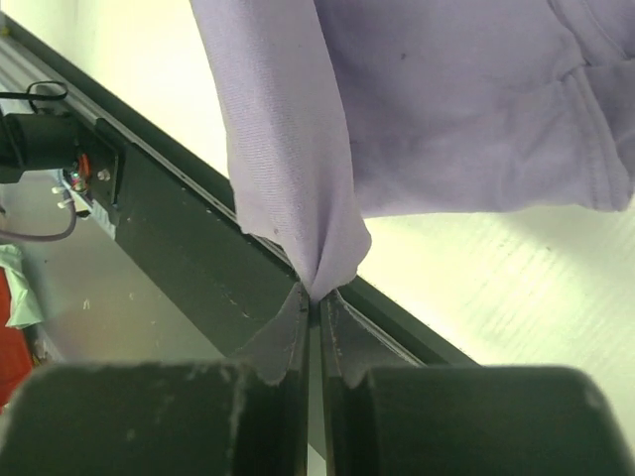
Checking: how far is pixel <312, 228> from my camera right now?
A. 3 inches
B. 14 inches
C. 5 inches
D. 8 inches
Answer: C.
Which one is deeper in the image, pixel <394, 387> or pixel <459, 52>?
A. pixel <394, 387>
B. pixel <459, 52>
Answer: B.
Need depth of pixel <25, 43> from the camera.
A. 13 inches
B. 28 inches
C. 19 inches
Answer: C.
How far is pixel <593, 281> from me, looking through this camera?
A. 4 inches
B. 8 inches
Answer: B.
Give me the range from the camera to pixel <415, 170>.
A. 13 inches
B. 9 inches
C. 18 inches
D. 25 inches
Answer: B.
How far does pixel <459, 52> sit from pixel <394, 387>?
A. 16 inches
B. 9 inches
Answer: B.
Distance from camera to pixel <195, 305>: does it exceed 30 inches?
A. Yes
B. No
Answer: B.
Distance from pixel <593, 281> to pixel <195, 305>?
A. 13 inches
B. 6 inches
Answer: A.
